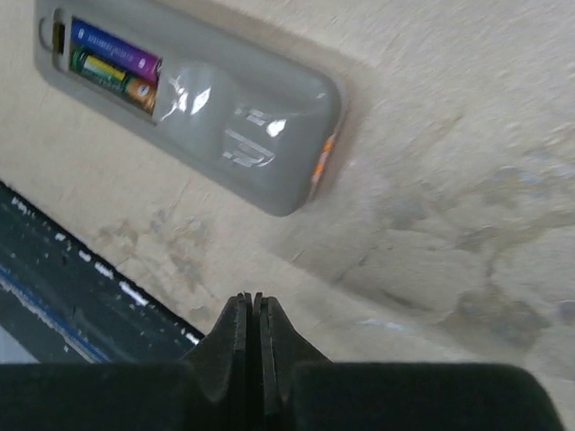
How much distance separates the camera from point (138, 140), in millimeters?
~188mm

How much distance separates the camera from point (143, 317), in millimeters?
~224mm

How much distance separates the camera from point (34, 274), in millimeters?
~261mm

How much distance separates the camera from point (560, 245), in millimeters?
~127mm

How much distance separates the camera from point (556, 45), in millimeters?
~112mm

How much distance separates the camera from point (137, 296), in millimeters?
~222mm

